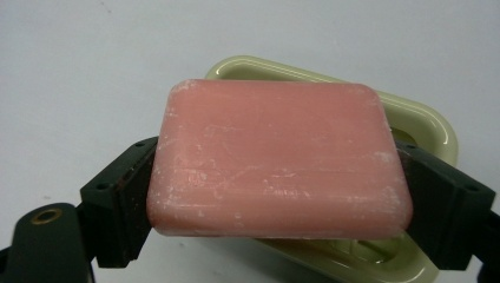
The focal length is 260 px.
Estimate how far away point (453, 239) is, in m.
0.065
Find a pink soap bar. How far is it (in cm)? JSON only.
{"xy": [276, 168], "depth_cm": 6.9}
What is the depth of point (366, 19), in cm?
18.4
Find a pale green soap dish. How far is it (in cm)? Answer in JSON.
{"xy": [388, 261], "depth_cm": 10.6}
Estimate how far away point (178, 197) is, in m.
0.066
